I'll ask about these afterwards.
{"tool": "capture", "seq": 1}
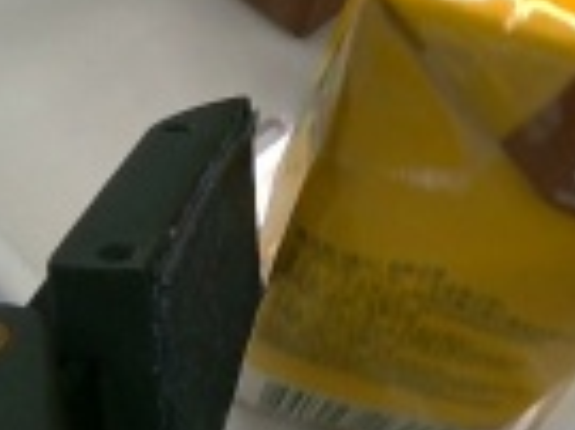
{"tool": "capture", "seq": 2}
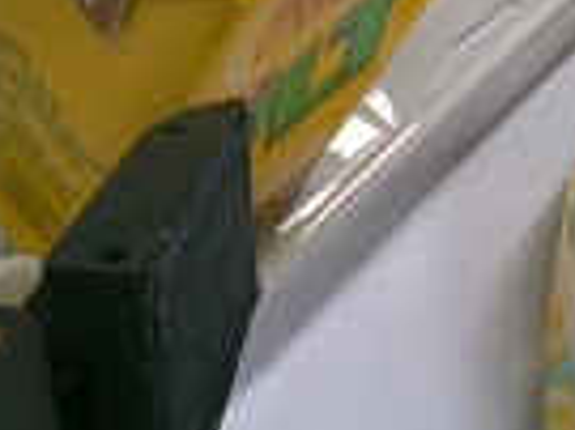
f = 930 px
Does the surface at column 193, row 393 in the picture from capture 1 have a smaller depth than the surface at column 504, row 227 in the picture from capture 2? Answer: yep
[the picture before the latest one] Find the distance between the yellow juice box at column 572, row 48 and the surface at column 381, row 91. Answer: 1.3 centimeters
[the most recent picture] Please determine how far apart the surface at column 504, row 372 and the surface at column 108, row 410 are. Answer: 14.9 centimeters
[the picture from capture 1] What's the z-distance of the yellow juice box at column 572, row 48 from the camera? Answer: 6.0 centimeters
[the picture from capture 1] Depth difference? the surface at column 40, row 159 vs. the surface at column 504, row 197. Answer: 9.4 centimeters
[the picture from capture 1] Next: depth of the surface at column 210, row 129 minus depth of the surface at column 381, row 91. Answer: 3.0 centimeters
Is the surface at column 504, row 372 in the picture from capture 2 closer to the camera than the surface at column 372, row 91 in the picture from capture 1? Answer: nope
